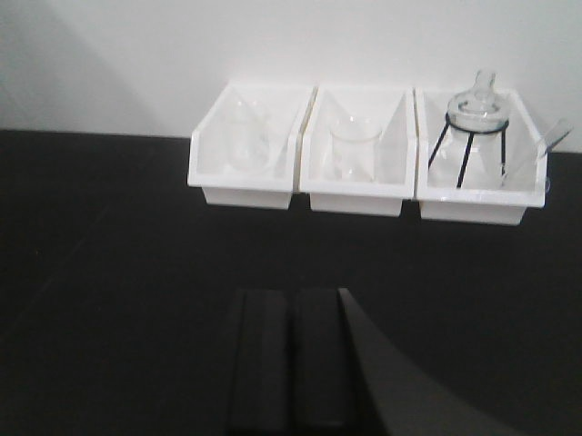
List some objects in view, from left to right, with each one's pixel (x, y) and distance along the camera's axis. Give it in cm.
- clear plastic cup: [247, 141]; 77.8 cm
- white plastic bin: [280, 111]; 78.3 cm
- clear plastic cup: [365, 167]; 70.7 cm
- white plastic bin: [396, 152]; 66.5 cm
- white plastic bin: [481, 198]; 57.7 cm

